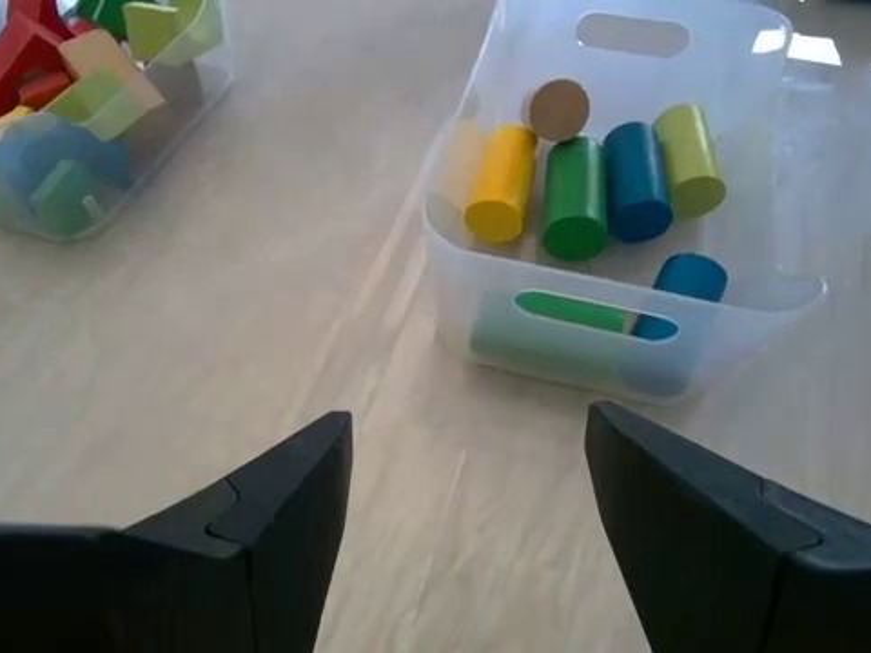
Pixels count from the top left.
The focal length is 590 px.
(1) For grasp planning: is the width of the yellow cylinder located at (496,209) less than 60 mm?
Solution: Yep
(2) Which side of the image should the green cylinder located at (574,189) move toward to become horizontally centred?
Solution: left
(3) Is a gripper opening of 10 mm too small to fit around the green cylinder located at (574,189)?
Solution: Yep
(4) the spot where the yellow cylinder located at (496,209) is: what camera-relative move (left/right, up/down, forward/back) gets the green cylinder located at (574,189) there? (Unit: millimetres)
Solution: left by 37 / down by 9 / forward by 4
